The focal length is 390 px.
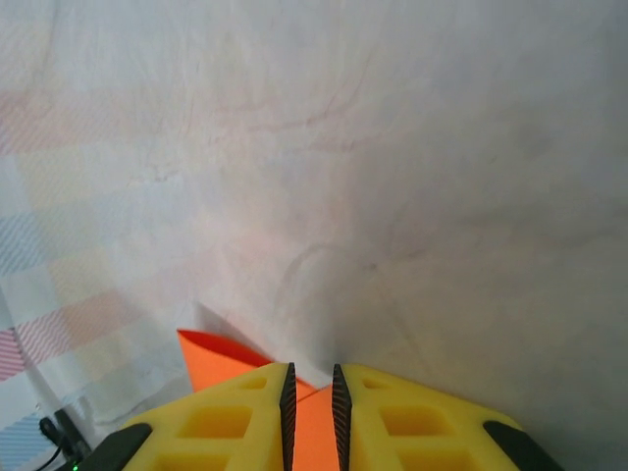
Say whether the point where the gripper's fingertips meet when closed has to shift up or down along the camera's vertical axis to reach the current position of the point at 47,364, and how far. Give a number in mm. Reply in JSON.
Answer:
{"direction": "down", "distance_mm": 113}

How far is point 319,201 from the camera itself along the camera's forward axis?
81 mm

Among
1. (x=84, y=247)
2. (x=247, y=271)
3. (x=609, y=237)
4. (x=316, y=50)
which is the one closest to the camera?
(x=609, y=237)

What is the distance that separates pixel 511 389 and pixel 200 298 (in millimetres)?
98

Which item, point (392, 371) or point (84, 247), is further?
point (84, 247)

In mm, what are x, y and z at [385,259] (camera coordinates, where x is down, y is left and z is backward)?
(4, -15, -74)

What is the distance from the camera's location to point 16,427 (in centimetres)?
64.0

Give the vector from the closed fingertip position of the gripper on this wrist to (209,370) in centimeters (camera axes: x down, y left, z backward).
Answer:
(0.8, 3.4, -3.1)

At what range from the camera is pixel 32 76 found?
177 mm

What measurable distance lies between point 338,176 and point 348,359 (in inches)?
1.70

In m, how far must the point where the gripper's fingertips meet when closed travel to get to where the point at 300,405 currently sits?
0.020

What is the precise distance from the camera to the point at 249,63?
0.270 feet

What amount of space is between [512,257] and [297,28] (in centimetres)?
5.5

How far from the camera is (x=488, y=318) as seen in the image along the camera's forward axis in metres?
0.064

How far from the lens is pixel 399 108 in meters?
0.063

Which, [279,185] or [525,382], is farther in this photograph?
[279,185]

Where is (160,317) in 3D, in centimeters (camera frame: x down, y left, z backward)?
(3.4, 6.3, -16.2)

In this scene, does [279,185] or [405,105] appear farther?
[279,185]

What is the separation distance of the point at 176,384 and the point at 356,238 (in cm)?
13.6

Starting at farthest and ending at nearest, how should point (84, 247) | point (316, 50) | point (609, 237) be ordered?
1. point (84, 247)
2. point (316, 50)
3. point (609, 237)

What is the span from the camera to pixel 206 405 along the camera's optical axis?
6.9cm

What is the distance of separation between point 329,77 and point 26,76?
0.604 feet

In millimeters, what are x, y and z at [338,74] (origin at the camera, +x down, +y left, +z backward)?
(-29, -5, -68)

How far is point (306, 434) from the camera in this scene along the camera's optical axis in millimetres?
110

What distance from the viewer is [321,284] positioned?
0.290 feet

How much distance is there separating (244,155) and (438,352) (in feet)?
0.200

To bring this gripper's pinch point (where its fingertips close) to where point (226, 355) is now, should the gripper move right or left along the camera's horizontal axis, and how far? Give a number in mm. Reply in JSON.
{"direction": "left", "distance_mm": 27}
